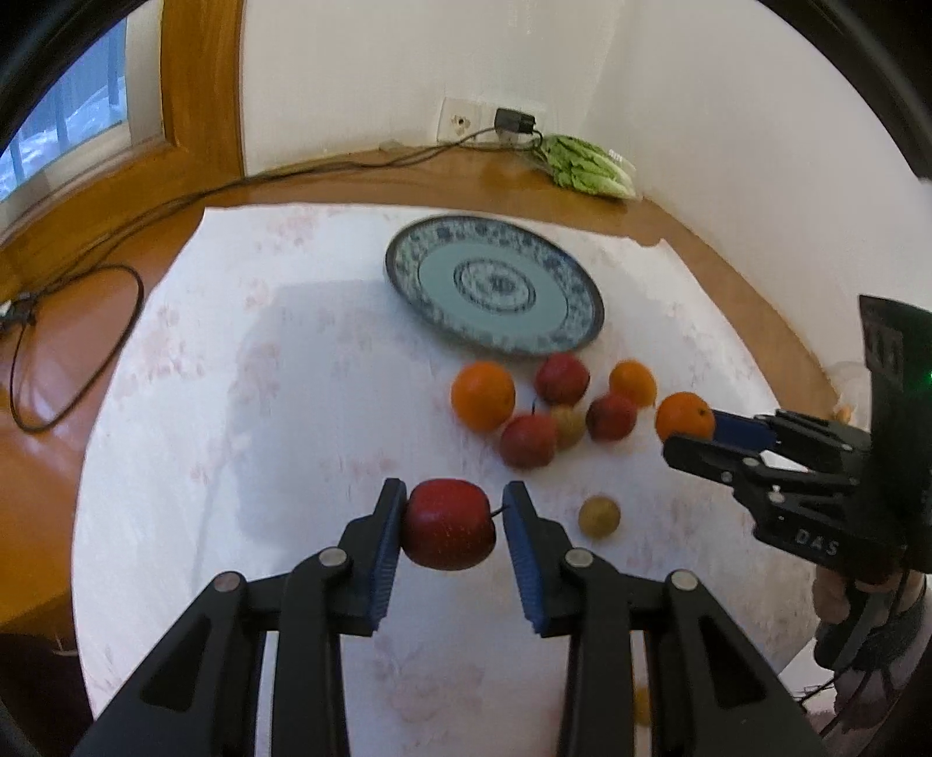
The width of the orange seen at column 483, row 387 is 4 centimeters.
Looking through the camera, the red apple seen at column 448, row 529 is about 10 centimeters away.
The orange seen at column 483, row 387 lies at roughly 18 centimeters from the camera.
